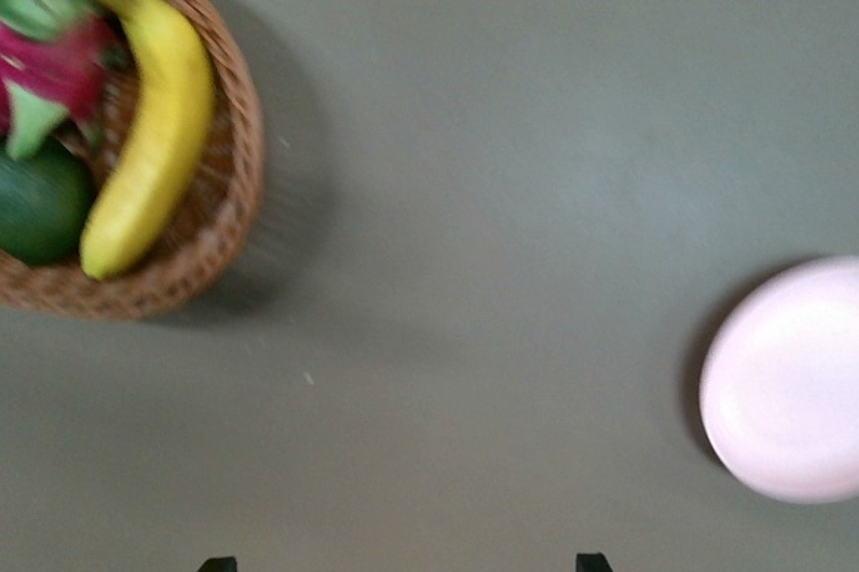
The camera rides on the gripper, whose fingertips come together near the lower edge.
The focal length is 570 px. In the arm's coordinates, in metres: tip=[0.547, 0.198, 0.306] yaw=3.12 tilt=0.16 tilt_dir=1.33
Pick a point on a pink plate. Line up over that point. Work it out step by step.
Pink plate: pixel (807, 376)
Where the gripper would land: (441, 326)
Offset right in the image ≈ 0.296 m
Offset up in the image ≈ -0.042 m
Image right, in the arm's axes = (cos(yaw), sin(yaw)) = (cos(3.12), sin(3.12)) = (-1.000, 0.022)
Image up, in the arm's axes = (-sin(yaw), cos(yaw)) = (-0.022, -1.000)
Move = offset right * image right + offset up * image up = 0.296 * (-1.000, 0.022) + (-0.042) * (-0.022, -1.000) = (-0.295, 0.049) m
Target = tip + move = (0.547, 0.198) + (-0.295, 0.049) = (0.252, 0.247) m
Distance to move = sqrt((-0.295)^2 + 0.049^2) = 0.299 m
Lined up before moving (within 0.02 m)? 0.299 >= 0.02, so no
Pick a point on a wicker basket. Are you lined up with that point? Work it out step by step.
Wicker basket: pixel (203, 237)
Where the gripper would land: (441, 326)
Offset right in the image ≈ -0.162 m
Offset up in the image ≈ 0.076 m
Image right, in the arm's axes = (cos(yaw), sin(yaw)) = (cos(3.12), sin(3.12)) = (-1.000, 0.022)
Image up, in the arm's axes = (-sin(yaw), cos(yaw)) = (-0.022, -1.000)
Move = offset right * image right + offset up * image up = -0.162 * (-1.000, 0.022) + 0.076 * (-0.022, -1.000) = (0.160, -0.080) m
Target = tip + move = (0.547, 0.198) + (0.160, -0.080) = (0.707, 0.118) m
Distance to move = sqrt(0.160^2 + (-0.080)^2) = 0.179 m
Lined up (within 0.02 m)? 0.179 >= 0.02, so no
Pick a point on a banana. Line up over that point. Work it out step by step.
Banana: pixel (148, 184)
Where the gripper would land: (441, 326)
Offset right in the image ≈ -0.193 m
Offset up in the image ≈ 0.112 m
Image right, in the arm's axes = (cos(yaw), sin(yaw)) = (cos(3.12), sin(3.12)) = (-1.000, 0.022)
Image up, in the arm's axes = (-sin(yaw), cos(yaw)) = (-0.022, -1.000)
Move = offset right * image right + offset up * image up = -0.193 * (-1.000, 0.022) + 0.112 * (-0.022, -1.000) = (0.191, -0.116) m
Target = tip + move = (0.547, 0.198) + (0.191, -0.116) = (0.738, 0.082) m
Distance to move = sqrt(0.191^2 + (-0.116)^2) = 0.223 m
Lined up before moving (within 0.02 m)? 0.223 >= 0.02, so no
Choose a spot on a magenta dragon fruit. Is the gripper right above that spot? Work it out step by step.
Magenta dragon fruit: pixel (39, 52)
Where the gripper would land: (441, 326)
Offset right in the image ≈ -0.222 m
Offset up in the image ≈ 0.182 m
Image right, in the arm's axes = (cos(yaw), sin(yaw)) = (cos(3.12), sin(3.12)) = (-1.000, 0.022)
Image up, in the arm's axes = (-sin(yaw), cos(yaw)) = (-0.022, -1.000)
Move = offset right * image right + offset up * image up = -0.222 * (-1.000, 0.022) + 0.182 * (-0.022, -1.000) = (0.218, -0.187) m
Target = tip + move = (0.547, 0.198) + (0.218, -0.187) = (0.765, 0.011) m
Distance to move = sqrt(0.218^2 + (-0.187)^2) = 0.287 m
Lined up (within 0.02 m)? 0.287 >= 0.02, so no
